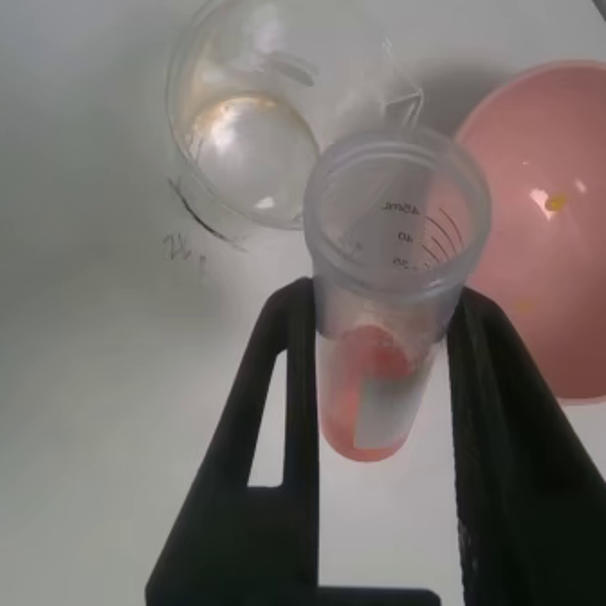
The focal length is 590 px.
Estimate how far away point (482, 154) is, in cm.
29.1
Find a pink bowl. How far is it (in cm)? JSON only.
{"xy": [601, 253], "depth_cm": 31.2}
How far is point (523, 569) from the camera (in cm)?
6.9
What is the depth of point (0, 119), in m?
0.256
